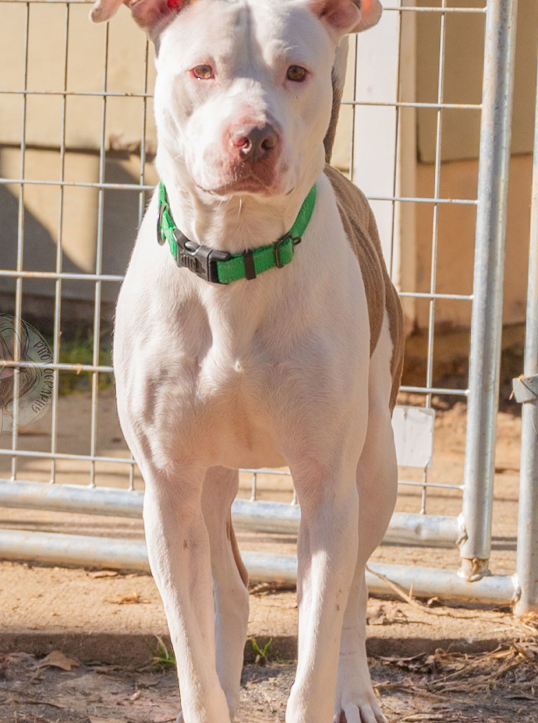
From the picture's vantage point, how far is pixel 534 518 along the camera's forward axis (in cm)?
384

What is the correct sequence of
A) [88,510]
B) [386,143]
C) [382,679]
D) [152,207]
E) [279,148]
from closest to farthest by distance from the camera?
1. [279,148]
2. [152,207]
3. [382,679]
4. [88,510]
5. [386,143]

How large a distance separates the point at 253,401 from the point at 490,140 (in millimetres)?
1650

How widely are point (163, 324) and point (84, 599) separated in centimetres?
174

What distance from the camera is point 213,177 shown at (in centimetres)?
230

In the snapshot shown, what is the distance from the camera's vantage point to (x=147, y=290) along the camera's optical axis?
8.59 feet

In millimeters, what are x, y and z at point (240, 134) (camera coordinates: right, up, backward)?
(-54, 428, -2226)

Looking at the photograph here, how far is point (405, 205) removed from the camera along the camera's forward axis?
619cm

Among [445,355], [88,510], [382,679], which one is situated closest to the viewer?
[382,679]

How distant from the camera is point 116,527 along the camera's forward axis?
4763mm

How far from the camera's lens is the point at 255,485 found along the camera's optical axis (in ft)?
14.7

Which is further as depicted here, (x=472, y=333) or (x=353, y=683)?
(x=472, y=333)

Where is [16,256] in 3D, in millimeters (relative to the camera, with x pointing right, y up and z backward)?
(-1492, 621, -7011)

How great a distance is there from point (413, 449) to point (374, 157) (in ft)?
5.84

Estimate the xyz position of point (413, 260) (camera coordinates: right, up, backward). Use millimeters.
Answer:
(780, 544, -6349)

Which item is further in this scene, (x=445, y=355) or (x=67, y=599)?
(x=445, y=355)

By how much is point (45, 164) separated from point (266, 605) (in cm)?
385

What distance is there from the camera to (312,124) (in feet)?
7.95

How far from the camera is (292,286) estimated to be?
2.56m

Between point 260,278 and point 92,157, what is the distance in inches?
181

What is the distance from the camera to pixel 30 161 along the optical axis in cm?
707

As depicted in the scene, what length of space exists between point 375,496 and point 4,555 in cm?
178

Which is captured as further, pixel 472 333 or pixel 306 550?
pixel 472 333
